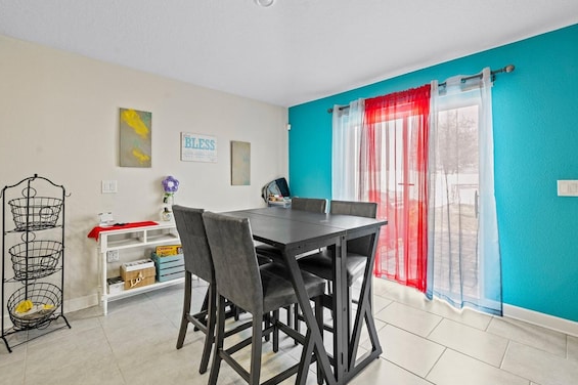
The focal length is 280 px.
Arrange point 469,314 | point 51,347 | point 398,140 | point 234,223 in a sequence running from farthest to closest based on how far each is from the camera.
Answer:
point 398,140 > point 469,314 > point 51,347 > point 234,223

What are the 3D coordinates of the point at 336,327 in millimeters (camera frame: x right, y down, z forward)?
(265, 760, 1606)

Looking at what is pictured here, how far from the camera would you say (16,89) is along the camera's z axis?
227cm

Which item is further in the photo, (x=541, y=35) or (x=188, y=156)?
(x=188, y=156)

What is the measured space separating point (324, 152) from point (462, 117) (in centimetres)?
176

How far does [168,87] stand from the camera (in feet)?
10.3

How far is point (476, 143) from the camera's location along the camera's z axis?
2.60 metres

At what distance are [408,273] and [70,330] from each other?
3177mm

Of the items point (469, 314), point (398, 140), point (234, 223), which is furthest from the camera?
point (398, 140)

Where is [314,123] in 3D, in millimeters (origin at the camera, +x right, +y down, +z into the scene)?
(377, -1032, 4131)

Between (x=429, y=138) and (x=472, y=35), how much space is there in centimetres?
93

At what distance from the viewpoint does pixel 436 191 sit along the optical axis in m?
2.81

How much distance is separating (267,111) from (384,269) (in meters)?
2.75

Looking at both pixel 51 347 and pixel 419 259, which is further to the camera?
pixel 419 259

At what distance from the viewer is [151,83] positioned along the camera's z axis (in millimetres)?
3017

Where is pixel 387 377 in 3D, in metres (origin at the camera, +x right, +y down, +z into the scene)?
(0.60, 1.12, 1.74)

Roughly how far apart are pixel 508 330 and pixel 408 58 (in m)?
2.53

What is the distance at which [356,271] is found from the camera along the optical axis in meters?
1.82

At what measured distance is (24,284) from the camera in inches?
94.2

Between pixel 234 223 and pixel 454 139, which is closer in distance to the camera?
pixel 234 223

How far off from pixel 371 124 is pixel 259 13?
6.22 ft

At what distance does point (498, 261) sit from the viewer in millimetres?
2518

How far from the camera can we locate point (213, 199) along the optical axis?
363 cm
